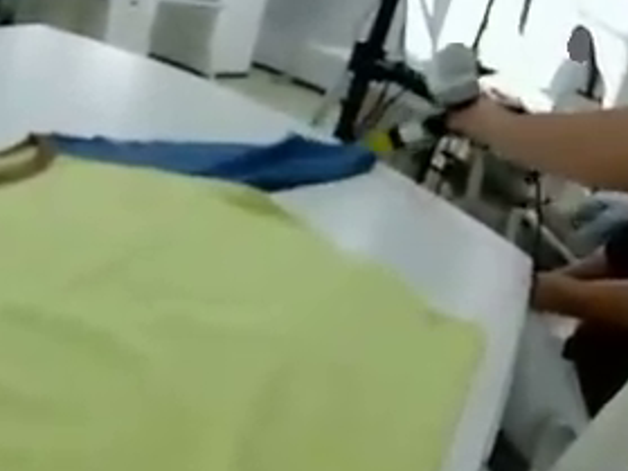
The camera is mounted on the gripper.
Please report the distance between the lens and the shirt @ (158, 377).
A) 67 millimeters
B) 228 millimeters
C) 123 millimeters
B
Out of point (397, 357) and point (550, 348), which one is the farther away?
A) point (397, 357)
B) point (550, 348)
B
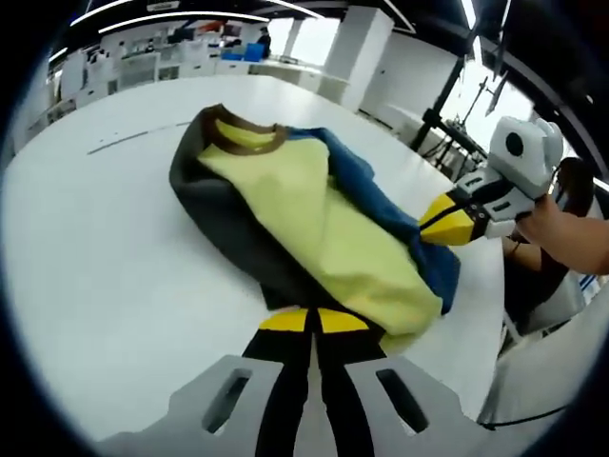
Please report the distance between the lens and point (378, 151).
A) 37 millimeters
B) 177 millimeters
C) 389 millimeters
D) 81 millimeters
C
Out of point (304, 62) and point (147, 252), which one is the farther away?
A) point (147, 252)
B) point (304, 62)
B
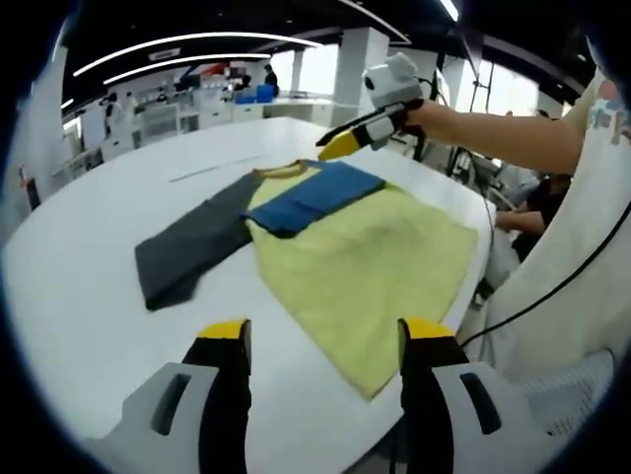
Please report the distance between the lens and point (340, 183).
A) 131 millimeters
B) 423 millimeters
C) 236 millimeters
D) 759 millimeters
B
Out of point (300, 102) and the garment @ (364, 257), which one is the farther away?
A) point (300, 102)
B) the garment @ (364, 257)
A
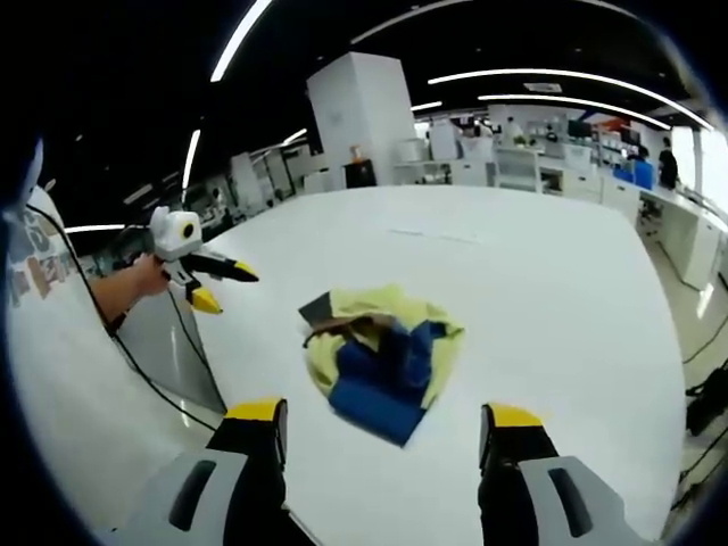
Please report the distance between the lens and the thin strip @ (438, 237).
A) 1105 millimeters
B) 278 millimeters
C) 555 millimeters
C
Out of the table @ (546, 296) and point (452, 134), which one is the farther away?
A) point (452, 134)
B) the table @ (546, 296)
A
